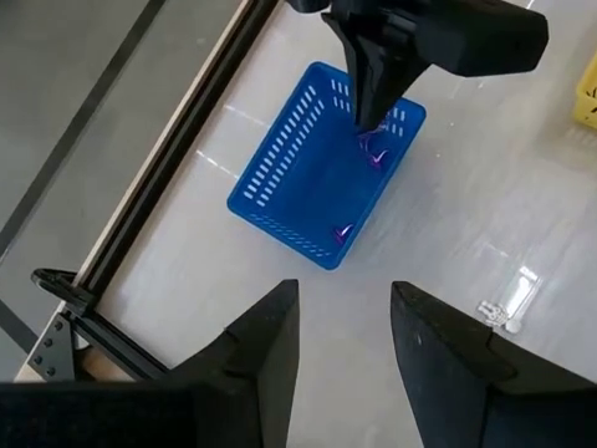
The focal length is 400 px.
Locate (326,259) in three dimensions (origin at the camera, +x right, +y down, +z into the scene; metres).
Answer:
(0.023, 0.029, 0.330)

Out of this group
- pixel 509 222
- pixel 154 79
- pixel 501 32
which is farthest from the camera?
pixel 154 79

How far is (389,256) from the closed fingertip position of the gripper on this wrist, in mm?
263

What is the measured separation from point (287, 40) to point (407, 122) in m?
0.176

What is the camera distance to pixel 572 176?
1.094 ft

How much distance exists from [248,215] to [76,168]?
147.8 centimetres

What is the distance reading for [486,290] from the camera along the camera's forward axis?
1.098 ft

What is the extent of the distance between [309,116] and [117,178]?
130.7cm

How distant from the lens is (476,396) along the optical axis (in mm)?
61

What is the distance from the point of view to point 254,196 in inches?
14.72

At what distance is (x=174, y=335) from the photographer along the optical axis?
405mm

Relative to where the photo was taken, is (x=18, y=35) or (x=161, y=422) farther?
(x=18, y=35)

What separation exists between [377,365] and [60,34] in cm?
198.7

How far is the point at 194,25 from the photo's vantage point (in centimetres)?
154.0

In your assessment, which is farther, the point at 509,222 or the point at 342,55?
the point at 342,55

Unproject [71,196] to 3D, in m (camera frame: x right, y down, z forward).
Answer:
(-0.863, -0.106, 1.547)

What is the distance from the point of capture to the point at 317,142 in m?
0.397

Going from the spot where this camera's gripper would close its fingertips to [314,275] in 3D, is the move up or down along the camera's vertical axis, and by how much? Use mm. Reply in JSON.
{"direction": "down", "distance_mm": 28}

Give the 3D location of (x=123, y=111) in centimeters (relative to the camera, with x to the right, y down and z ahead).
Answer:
(-66.8, -43.1, 155.7)

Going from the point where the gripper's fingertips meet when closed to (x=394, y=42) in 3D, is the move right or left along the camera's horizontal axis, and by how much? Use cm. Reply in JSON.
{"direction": "right", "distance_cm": 4.3}

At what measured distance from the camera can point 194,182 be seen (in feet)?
1.419

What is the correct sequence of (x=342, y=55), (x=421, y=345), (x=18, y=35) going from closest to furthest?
(x=421, y=345) < (x=342, y=55) < (x=18, y=35)

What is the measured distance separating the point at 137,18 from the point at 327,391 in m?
1.743

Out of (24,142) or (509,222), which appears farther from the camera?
(24,142)

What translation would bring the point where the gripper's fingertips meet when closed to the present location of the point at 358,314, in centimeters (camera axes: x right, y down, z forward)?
(4.1, 6.1, 25.1)

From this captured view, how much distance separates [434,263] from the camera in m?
0.351

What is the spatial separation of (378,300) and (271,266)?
10.7cm
